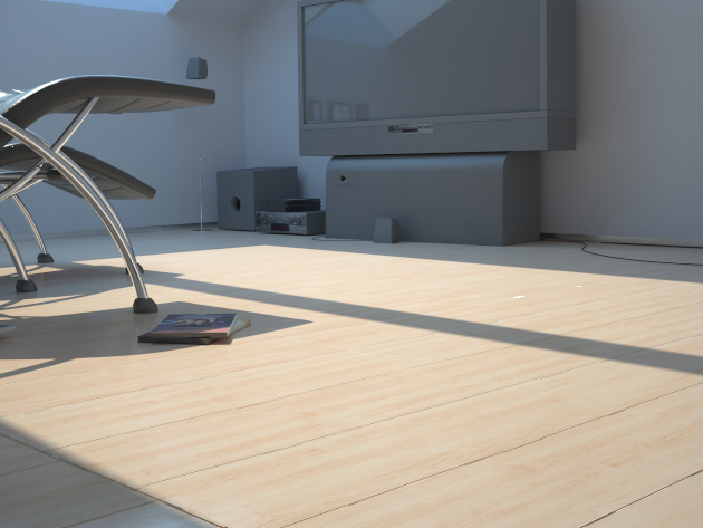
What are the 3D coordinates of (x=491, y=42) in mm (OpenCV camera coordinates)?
(732, -1156, 5174)

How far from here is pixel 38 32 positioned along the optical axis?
6.04 m

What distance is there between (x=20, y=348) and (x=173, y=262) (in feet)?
7.02

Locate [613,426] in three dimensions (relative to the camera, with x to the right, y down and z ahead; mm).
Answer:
(423, 263, 1649)

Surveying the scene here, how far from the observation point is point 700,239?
16.2 ft

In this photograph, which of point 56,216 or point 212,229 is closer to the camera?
point 56,216

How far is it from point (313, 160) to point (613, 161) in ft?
7.46

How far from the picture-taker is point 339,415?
1726 millimetres

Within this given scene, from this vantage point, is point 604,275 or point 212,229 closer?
point 604,275

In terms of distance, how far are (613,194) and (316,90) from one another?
187 cm

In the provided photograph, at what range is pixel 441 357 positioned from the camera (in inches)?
87.9

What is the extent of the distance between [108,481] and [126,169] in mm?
5412

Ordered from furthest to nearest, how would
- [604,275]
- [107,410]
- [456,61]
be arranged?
1. [456,61]
2. [604,275]
3. [107,410]

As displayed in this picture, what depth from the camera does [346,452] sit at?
59.3 inches

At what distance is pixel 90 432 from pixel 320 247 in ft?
12.1

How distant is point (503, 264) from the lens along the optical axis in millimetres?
4283

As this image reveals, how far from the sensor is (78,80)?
2802 millimetres

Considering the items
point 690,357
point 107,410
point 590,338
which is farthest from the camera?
point 590,338

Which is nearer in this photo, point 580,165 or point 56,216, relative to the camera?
point 580,165

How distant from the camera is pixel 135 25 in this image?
6.54 m

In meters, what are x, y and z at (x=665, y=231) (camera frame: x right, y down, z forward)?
(1.57, -0.17, 5.06)

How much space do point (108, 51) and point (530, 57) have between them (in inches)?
114

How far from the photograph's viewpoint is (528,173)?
5.35m
